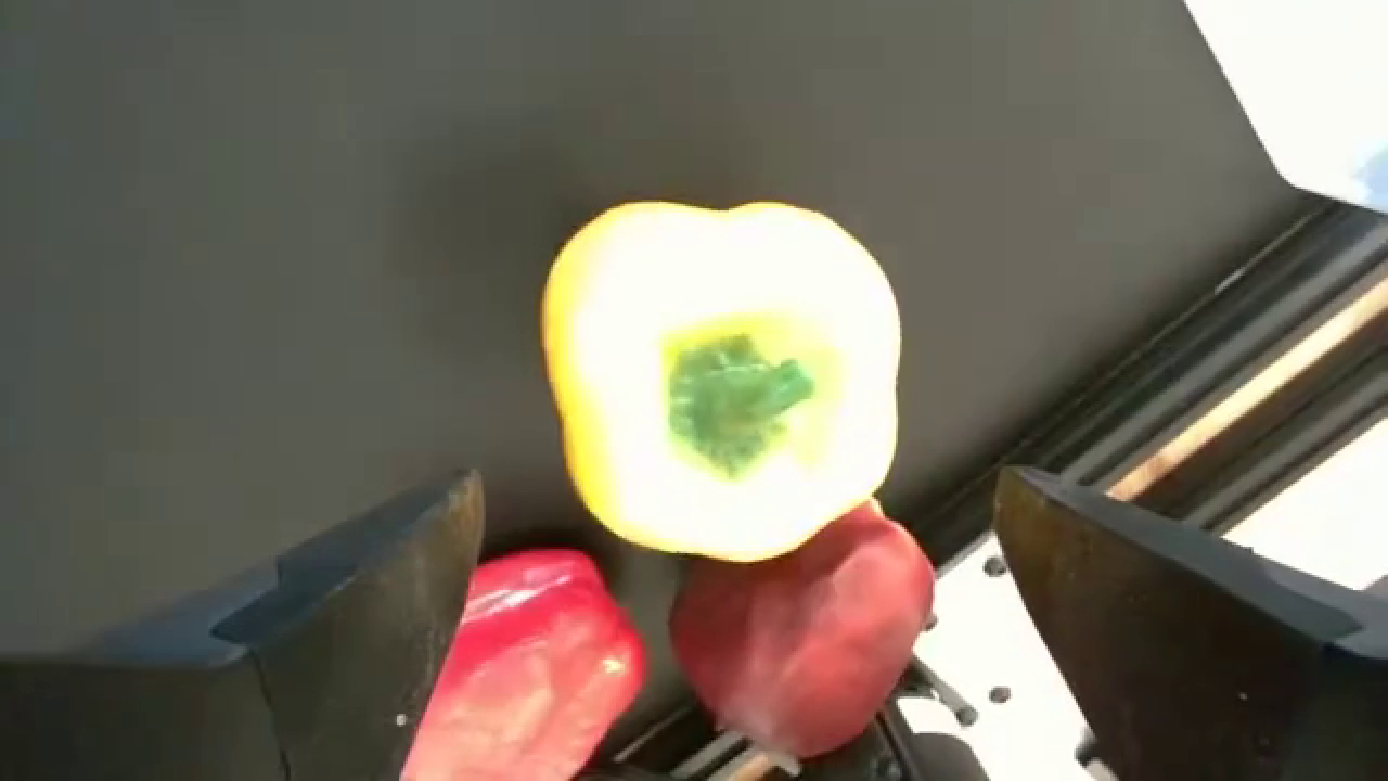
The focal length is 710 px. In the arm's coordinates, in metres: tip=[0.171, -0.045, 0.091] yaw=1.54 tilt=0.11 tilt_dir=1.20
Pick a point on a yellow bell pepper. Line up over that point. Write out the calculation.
Yellow bell pepper: pixel (727, 406)
Spot straight below the gripper: (736, 435)
Gap right in the picture ≈ -0.001 m
Gap up in the picture ≈ 0.005 m
Picture right, in the arm's axes = (cos(yaw), sin(yaw)) = (cos(1.54), sin(1.54)) = (0.031, 1.000)
Picture up, in the arm's axes = (-sin(yaw), cos(yaw)) = (-1.000, 0.031)
Move = gap right * picture right + gap up * picture up = -0.001 * (0.031, 1.000) + 0.005 * (-1.000, 0.031) = (-0.005, -0.001) m
Goal = tip + move = (0.171, -0.045) + (-0.005, -0.001) = (0.166, -0.046) m
Length of the move = sqrt((-0.005)^2 + (-0.001)^2) = 0.005 m
Already lined up (within 0.02 m)? 0.005 < 0.02, so yes
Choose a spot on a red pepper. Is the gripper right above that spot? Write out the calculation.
Red pepper: pixel (521, 673)
Spot straight below the gripper: (736, 435)
Gap right in the picture ≈ -0.051 m
Gap up in the picture ≈ -0.082 m
Picture right, in the arm's axes = (cos(yaw), sin(yaw)) = (cos(1.54), sin(1.54)) = (0.031, 1.000)
Picture up, in the arm's axes = (-sin(yaw), cos(yaw)) = (-1.000, 0.031)
Move = gap right * picture right + gap up * picture up = -0.051 * (0.031, 1.000) + (-0.082) * (-1.000, 0.031) = (0.080, -0.054) m
Goal = tip + move = (0.171, -0.045) + (0.080, -0.054) = (0.251, -0.099) m
Length of the move = sqrt(0.080^2 + (-0.054)^2) = 0.097 m
Lined up (within 0.02 m)? 0.097 >= 0.02, so no
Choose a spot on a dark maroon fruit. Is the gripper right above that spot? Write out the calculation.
Dark maroon fruit: pixel (801, 630)
Spot straight below the gripper: (736, 435)
Gap right in the picture ≈ 0.024 m
Gap up in the picture ≈ -0.071 m
Picture right, in the arm's axes = (cos(yaw), sin(yaw)) = (cos(1.54), sin(1.54)) = (0.031, 1.000)
Picture up, in the arm's axes = (-sin(yaw), cos(yaw)) = (-1.000, 0.031)
Move = gap right * picture right + gap up * picture up = 0.024 * (0.031, 1.000) + (-0.071) * (-1.000, 0.031) = (0.072, 0.022) m
Goal = tip + move = (0.171, -0.045) + (0.072, 0.022) = (0.243, -0.023) m
Length of the move = sqrt(0.072^2 + 0.022^2) = 0.075 m
Lined up (within 0.02 m)? 0.075 >= 0.02, so no
